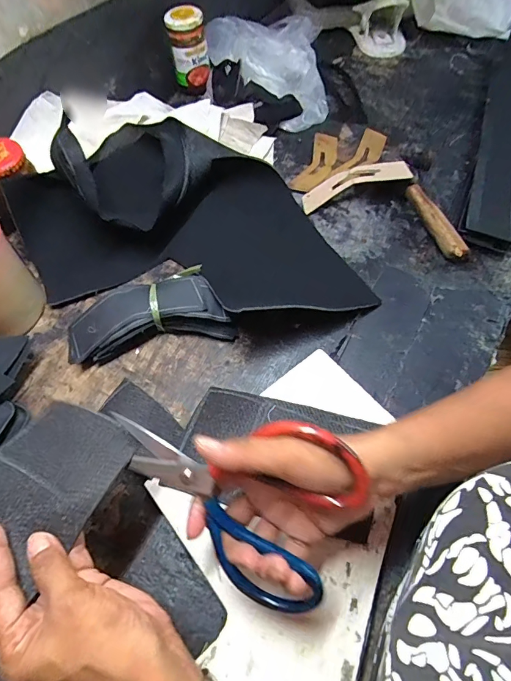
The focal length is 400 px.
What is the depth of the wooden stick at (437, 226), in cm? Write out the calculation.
Endpoints: (408, 185), (462, 259)
Actual size ≈ 11.8 cm
Apparent size = sqrt((462 - 408)^2 + (259 - 185)^2) = 92 px
Distance = focal length * actual size / apparent size = 400 * 11.8 / 92 = 51.3 cm
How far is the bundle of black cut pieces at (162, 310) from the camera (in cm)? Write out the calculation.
Endpoints: (68, 345), (230, 316)
Actual size ≈ 18.8 cm
Apparent size = sqrt((230 - 68)^2 + (345 - 316)^2) = 165 px
Distance = focal length * actual size / apparent size = 400 * 18.8 / 165 = 45.6 cm
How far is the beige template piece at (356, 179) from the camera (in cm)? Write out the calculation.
Endpoints: (302, 200), (407, 165)
Actual size ≈ 15.3 cm
Apparent size = sqrt((407 - 302)^2 + (200 - 165)^2) = 111 px
Distance = focal length * actual size / apparent size = 400 * 15.3 / 111 = 55.1 cm
